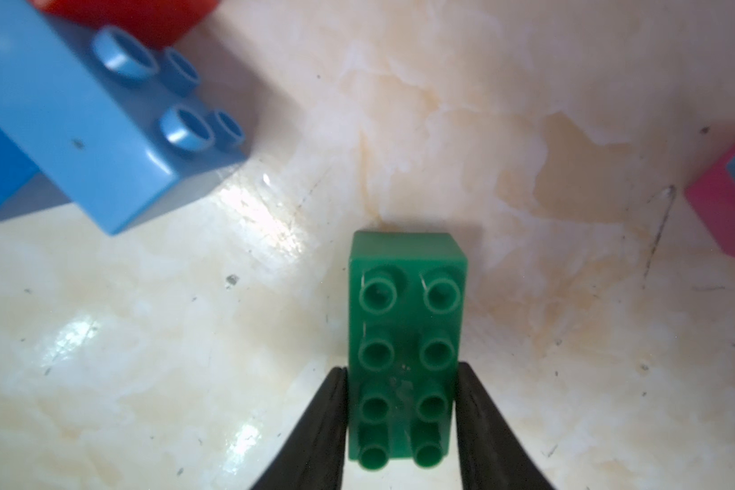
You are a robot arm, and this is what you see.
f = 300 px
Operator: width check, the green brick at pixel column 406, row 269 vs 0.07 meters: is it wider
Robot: No.
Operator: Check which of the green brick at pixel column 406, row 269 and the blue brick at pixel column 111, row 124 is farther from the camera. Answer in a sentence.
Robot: The green brick is deeper.
